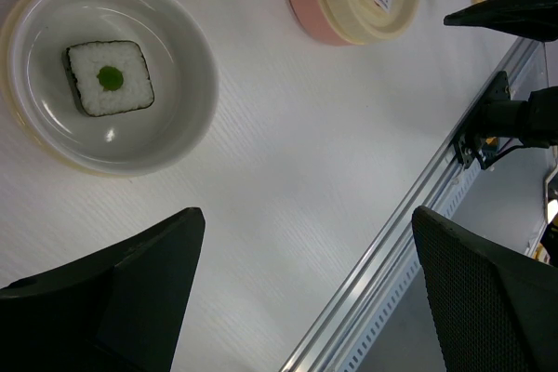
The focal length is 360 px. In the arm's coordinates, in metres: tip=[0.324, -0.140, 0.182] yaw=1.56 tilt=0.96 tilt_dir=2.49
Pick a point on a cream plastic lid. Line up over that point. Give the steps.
Cream plastic lid: pixel (366, 24)
Where the gripper would land: (163, 170)
Offset right in the picture ≈ 0.151 m
Offset up in the picture ≈ 0.117 m
Picture right, in the arm's axes = (cos(yaw), sin(yaw)) = (cos(1.56), sin(1.56)) = (0.011, 1.000)
Picture up, in the arm's axes = (-sin(yaw), cos(yaw)) = (-1.000, 0.011)
Move = offset right × picture right + offset up × picture up = 0.151 × (0.011, 1.000) + 0.117 × (-1.000, 0.011) = (-0.115, 0.152) m
Goal = tip + move = (0.324, -0.140) + (-0.115, 0.152) = (0.209, 0.012) m
Length of the move = √((-0.115)² + 0.152²) = 0.191 m
Lined up to begin with (within 0.02 m)? 0.191 ≥ 0.02, so no
